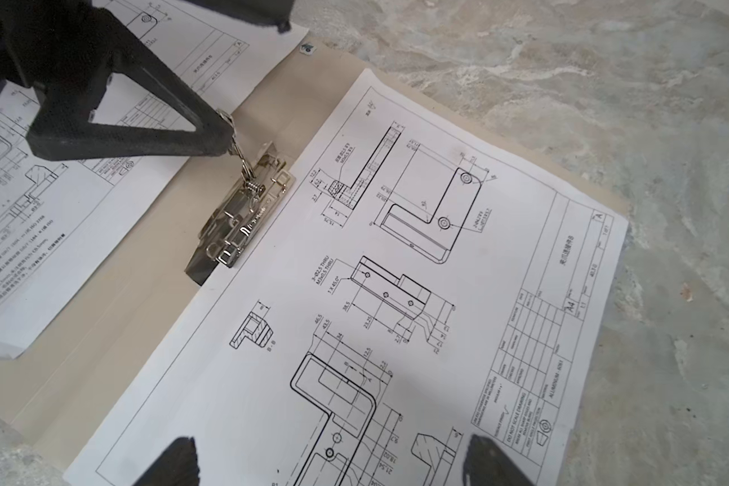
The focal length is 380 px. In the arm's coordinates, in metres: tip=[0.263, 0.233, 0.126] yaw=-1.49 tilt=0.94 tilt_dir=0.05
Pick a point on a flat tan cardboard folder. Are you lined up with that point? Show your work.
Flat tan cardboard folder: at (88, 365)
Going straight down, the gripper lands at: (319, 448)
Error right in the image ~ -0.124 m
Error up in the image ~ 0.038 m
Image right, in the arm's axes = (cos(yaw), sin(yaw)) = (cos(-1.49), sin(-1.49)) = (0.081, -0.997)
Image up, in the arm's axes = (-sin(yaw), cos(yaw)) = (0.997, 0.081)
Move = error right * image right + error up * image up = -0.124 * (0.081, -0.997) + 0.038 * (0.997, 0.081) = (0.028, 0.127) m
Goal = tip + move = (0.263, 0.233) + (0.028, 0.127) = (0.291, 0.360) m
Distance to move = sqrt(0.028**2 + 0.127**2) = 0.130 m
Lined up (within 0.02 m)? 0.130 >= 0.02, so no
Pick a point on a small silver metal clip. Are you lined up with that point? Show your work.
Small silver metal clip: at (243, 219)
Going straight down, the gripper lands at: (319, 448)
Error right in the image ~ -0.049 m
Error up in the image ~ 0.122 m
Image right, in the arm's axes = (cos(yaw), sin(yaw)) = (cos(-1.49), sin(-1.49)) = (0.081, -0.997)
Image up, in the arm's axes = (-sin(yaw), cos(yaw)) = (0.997, 0.081)
Move = error right * image right + error up * image up = -0.049 * (0.081, -0.997) + 0.122 * (0.997, 0.081) = (0.118, 0.059) m
Goal = tip + move = (0.263, 0.233) + (0.118, 0.059) = (0.381, 0.292) m
Distance to move = sqrt(0.118**2 + 0.059**2) = 0.132 m
Lined up (within 0.02 m)? 0.132 >= 0.02, so no
